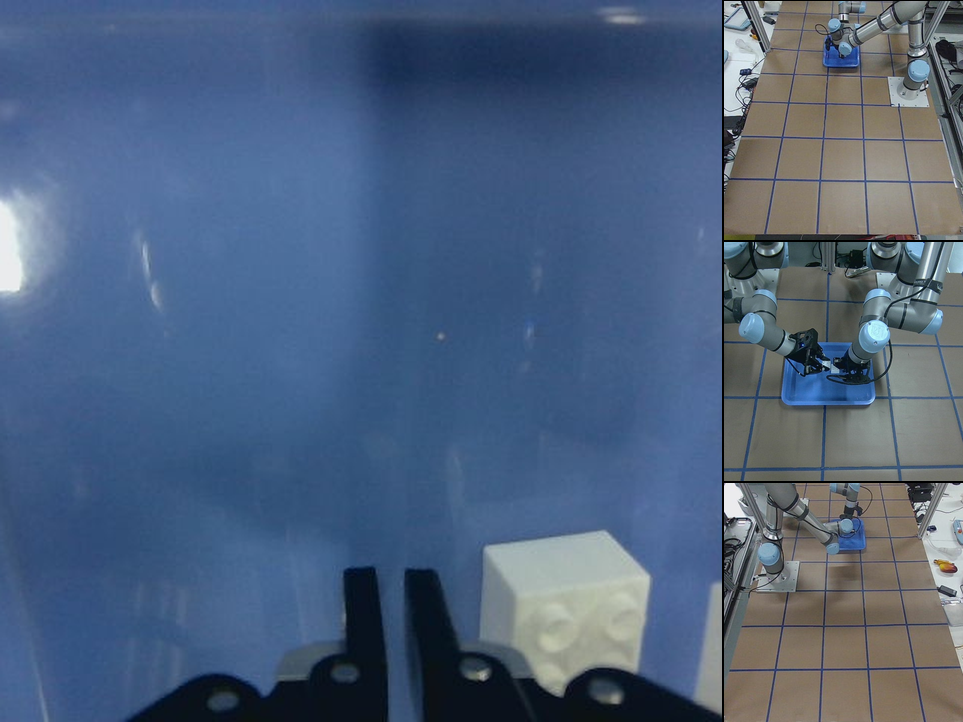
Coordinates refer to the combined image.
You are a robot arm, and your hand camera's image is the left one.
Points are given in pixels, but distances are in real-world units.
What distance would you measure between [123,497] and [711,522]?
0.472ft

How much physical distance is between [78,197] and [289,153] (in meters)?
0.040

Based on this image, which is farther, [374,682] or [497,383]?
[497,383]

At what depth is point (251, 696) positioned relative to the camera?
0.106m

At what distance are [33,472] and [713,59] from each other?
0.530 ft

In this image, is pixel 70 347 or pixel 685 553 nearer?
pixel 70 347

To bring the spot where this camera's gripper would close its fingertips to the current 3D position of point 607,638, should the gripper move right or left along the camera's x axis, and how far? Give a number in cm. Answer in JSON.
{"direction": "right", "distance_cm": 4.7}

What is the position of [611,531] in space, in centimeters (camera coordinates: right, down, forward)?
(6.2, 4.2, 17.5)

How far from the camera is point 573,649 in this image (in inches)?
6.05

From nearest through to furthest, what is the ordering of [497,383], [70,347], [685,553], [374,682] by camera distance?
[374,682] → [70,347] → [497,383] → [685,553]

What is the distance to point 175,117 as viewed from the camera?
0.413 feet

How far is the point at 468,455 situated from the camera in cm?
16.0

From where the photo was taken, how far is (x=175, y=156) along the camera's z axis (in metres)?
0.128

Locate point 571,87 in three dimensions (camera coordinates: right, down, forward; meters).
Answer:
(0.041, -0.054, 0.139)

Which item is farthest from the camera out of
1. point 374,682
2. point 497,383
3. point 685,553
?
point 685,553

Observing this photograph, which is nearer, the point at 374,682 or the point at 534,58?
the point at 374,682

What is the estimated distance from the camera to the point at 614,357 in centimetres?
16.0

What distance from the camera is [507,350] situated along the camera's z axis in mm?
154

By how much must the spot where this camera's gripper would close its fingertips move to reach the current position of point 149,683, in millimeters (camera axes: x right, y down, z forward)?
(-56, 17, 1)

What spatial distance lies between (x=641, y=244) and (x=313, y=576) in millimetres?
104

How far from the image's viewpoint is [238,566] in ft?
0.513

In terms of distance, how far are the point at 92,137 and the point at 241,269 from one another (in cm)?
3.6

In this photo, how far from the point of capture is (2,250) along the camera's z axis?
0.414 feet

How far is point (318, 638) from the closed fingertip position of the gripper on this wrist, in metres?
0.020

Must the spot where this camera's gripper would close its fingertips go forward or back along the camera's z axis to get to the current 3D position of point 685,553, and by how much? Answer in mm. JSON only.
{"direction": "forward", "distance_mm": 22}

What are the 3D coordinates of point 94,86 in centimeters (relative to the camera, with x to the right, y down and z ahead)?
(-4.7, -4.8, 12.1)
